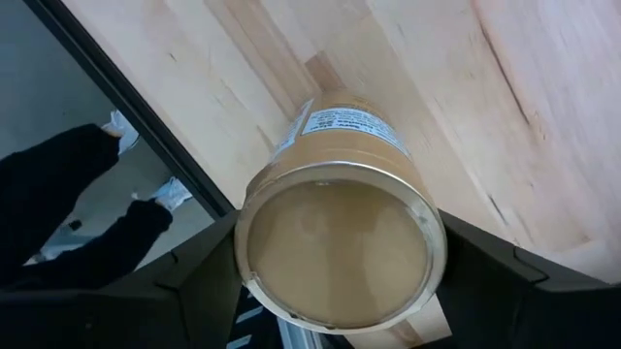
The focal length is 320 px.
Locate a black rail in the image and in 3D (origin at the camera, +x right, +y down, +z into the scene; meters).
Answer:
(144, 113), at (-0.107, -0.038, 0.205)

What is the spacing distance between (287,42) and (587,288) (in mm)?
160

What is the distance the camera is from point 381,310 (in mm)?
90

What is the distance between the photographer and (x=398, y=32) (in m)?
0.161

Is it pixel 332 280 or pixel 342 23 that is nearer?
pixel 332 280

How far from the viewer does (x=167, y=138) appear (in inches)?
8.20

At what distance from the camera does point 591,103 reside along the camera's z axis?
0.159 m

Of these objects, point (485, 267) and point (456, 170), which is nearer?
point (485, 267)

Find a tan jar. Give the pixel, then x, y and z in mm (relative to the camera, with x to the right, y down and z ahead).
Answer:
(334,241), at (7, 19, 87)

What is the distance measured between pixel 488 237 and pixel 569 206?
14.6 cm

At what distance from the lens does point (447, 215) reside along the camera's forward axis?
9.7 cm

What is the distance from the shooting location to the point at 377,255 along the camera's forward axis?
86mm

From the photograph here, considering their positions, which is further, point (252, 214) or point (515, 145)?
point (515, 145)

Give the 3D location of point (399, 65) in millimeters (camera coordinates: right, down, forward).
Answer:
(48, -57, 167)

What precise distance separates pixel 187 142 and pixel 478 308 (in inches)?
7.37

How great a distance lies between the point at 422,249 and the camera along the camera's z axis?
0.271ft

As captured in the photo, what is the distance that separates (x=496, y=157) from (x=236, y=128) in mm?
154

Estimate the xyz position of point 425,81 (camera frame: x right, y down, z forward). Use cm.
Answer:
(6.2, -4.8, 16.8)

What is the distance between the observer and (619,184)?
0.564 ft
